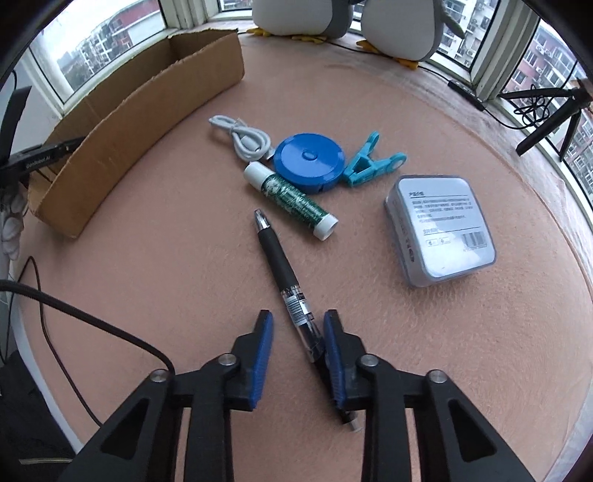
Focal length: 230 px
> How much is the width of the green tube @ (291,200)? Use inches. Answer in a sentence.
Edge to edge, the green tube @ (291,200) spans 0.6 inches.
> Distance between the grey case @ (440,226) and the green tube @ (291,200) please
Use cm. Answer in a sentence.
Going straight from the grey case @ (440,226) to the green tube @ (291,200) covers 9.3 centimetres.
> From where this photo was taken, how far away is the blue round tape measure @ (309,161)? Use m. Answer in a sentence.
Measured from the camera, the blue round tape measure @ (309,161) is 0.144 metres away.
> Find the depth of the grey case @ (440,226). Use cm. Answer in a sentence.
The camera is separated from the grey case @ (440,226) by 11.8 centimetres.
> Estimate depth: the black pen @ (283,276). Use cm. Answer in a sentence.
The black pen @ (283,276) appears at a camera distance of 12.6 centimetres.
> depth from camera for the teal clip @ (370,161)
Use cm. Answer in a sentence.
The teal clip @ (370,161) appears at a camera distance of 14.4 centimetres.
